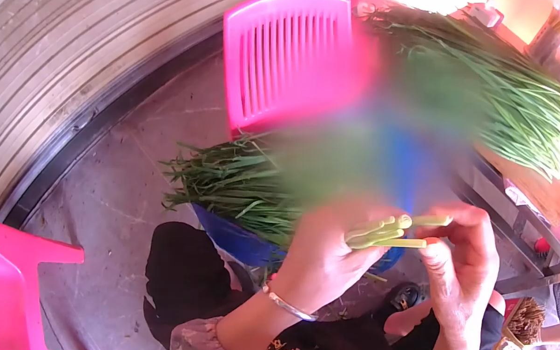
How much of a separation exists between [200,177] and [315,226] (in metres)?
0.41

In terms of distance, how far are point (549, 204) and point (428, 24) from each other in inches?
19.60

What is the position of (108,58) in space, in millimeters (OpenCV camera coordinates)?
(-649, -419, 851)

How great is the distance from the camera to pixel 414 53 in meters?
0.50

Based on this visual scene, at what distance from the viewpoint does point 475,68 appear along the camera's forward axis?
0.42 metres

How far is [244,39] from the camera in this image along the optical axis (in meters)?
0.51

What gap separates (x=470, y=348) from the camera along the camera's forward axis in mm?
191

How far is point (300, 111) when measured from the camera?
0.64 metres

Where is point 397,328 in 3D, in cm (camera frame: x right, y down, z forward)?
(28.7, 39.8, 61.4)

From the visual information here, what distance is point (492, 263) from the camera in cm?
16.6

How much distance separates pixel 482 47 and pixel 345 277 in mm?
558

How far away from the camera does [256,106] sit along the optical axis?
2.133 feet

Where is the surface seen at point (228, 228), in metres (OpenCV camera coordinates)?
(-0.102, 0.102, 0.549)

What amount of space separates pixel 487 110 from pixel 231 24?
1.697ft

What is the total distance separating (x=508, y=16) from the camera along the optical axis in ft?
2.30

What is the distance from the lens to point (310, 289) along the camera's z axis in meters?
0.22
